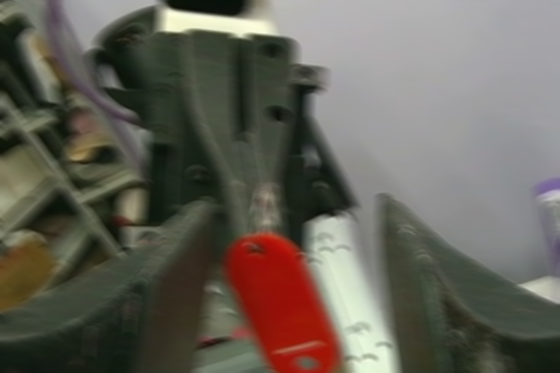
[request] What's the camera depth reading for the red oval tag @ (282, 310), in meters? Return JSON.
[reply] {"answer_m": 0.150}
